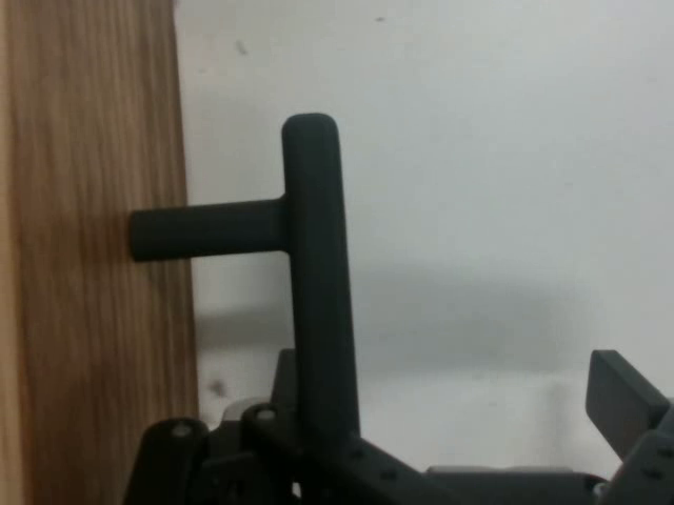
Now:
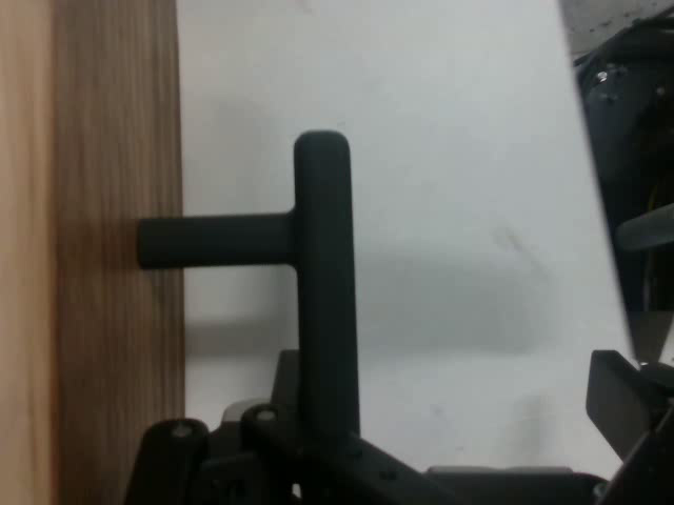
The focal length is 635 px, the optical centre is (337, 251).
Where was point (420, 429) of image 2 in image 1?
out of view
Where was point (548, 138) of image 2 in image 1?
out of view
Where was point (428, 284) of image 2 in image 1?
out of view
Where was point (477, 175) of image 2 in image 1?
out of view
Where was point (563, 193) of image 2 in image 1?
out of view
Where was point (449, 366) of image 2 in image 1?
out of view
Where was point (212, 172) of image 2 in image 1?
[554, 115]
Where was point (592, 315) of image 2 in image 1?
out of view
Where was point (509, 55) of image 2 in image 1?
out of view
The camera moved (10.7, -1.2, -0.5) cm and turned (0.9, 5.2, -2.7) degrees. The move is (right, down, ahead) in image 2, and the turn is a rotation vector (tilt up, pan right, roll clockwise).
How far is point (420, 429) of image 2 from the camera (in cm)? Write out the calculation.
Match in image 1: out of view, so can't triangulate
Depth by eye ~ 23.9 cm
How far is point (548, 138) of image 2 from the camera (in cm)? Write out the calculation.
Match in image 1: out of view, so can't triangulate
Depth by eye ~ 24.9 cm
